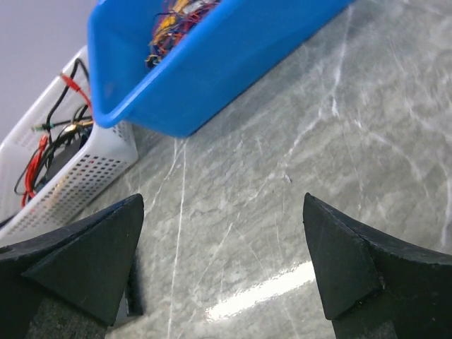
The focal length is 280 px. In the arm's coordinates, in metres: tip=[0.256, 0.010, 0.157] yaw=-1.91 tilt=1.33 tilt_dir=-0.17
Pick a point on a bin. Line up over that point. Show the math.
Bin: pixel (212, 71)
Spot straight below the gripper: (317, 239)
Gap right in the picture ~ -0.076 m
Gap up in the picture ~ 0.186 m
Picture right, in the arm's axes = (cos(yaw), sin(yaw)) = (cos(-1.91), sin(-1.91)) = (-0.333, -0.943)
Picture up, in the arm's axes = (-sin(yaw), cos(yaw)) = (0.943, -0.333)
Move = gap right * picture right + gap up * picture up = -0.076 * (-0.333, -0.943) + 0.186 * (0.943, -0.333) = (0.201, 0.010) m
Goal = tip + move = (0.256, 0.010) + (0.201, 0.010) = (0.457, 0.020) m
Length of the move = sqrt(0.201**2 + 0.010**2) = 0.201 m
Lined up before the move (within 0.02 m)? 0.201 >= 0.02, so no
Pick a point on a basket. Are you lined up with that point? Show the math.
Basket: pixel (71, 180)
Spot straight below the gripper: (317, 239)
Gap right in the picture ~ -0.334 m
Gap up in the picture ~ 0.103 m
Picture right, in the arm's axes = (cos(yaw), sin(yaw)) = (cos(-1.91), sin(-1.91)) = (-0.333, -0.943)
Picture up, in the arm's axes = (-sin(yaw), cos(yaw)) = (0.943, -0.333)
Move = gap right * picture right + gap up * picture up = -0.334 * (-0.333, -0.943) + 0.103 * (0.943, -0.333) = (0.208, 0.281) m
Goal = tip + move = (0.256, 0.010) + (0.208, 0.281) = (0.464, 0.291) m
Length of the move = sqrt(0.208**2 + 0.281**2) = 0.350 m
Lined up (within 0.02 m)? 0.350 >= 0.02, so no
